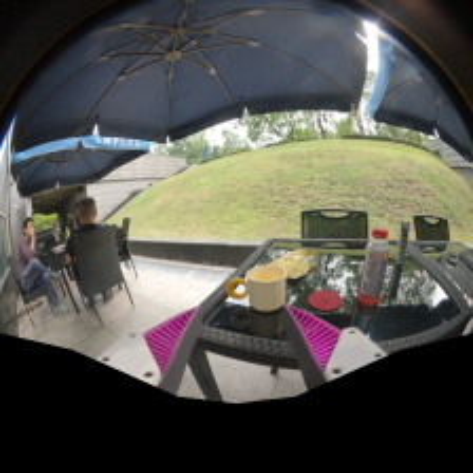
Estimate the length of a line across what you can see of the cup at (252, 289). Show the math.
Actual size ≈ 13.8 cm
Edge pixels: (226, 289), (286, 289)
Size in pixels = 286 - 226 = 60 px
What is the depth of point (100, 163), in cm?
282.8
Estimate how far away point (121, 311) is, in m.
1.518
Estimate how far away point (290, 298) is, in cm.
43.9
